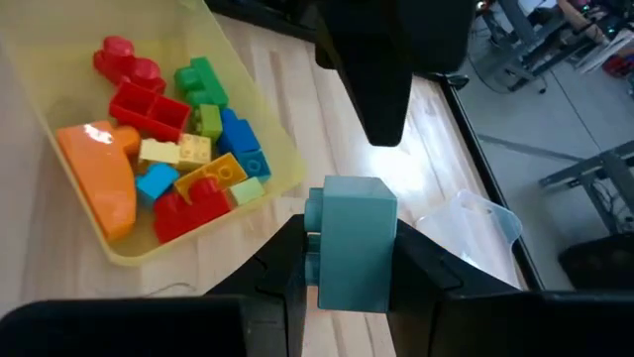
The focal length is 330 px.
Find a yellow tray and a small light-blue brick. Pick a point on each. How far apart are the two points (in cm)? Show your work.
Yellow tray: at (53, 30), depth ~ 32.1 cm
Small light-blue brick: at (353, 206), depth ~ 8.3 cm
Offset across the image ~ 31.2 cm
Depth offset = 32.1 - 8.3 = 23.8 cm
Straight-line distance = sqrt(offset across the image**2 + depth offset**2) = sqrt(31.2**2 + 23.8**2) = 39.2 cm
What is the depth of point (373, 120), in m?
0.117
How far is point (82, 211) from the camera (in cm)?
26.8
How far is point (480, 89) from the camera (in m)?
3.234
